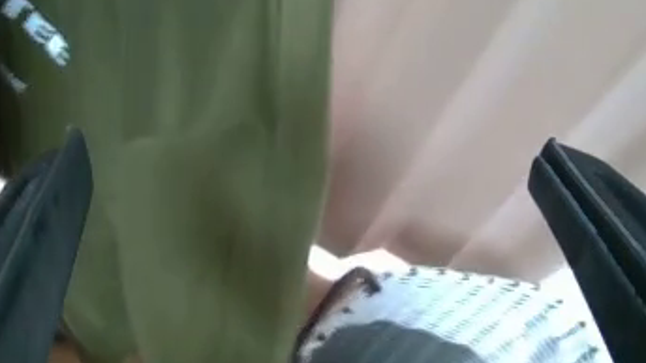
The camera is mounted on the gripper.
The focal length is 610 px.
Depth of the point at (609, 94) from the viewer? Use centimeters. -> roughly 85.8 centimetres
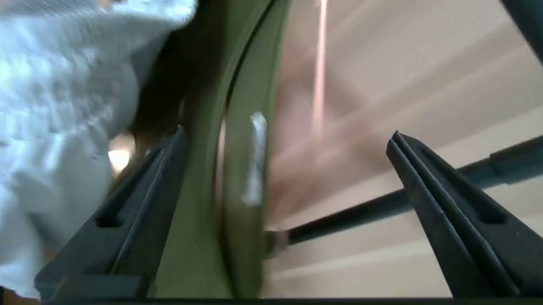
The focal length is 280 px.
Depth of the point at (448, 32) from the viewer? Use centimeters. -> roughly 33.3 centimetres
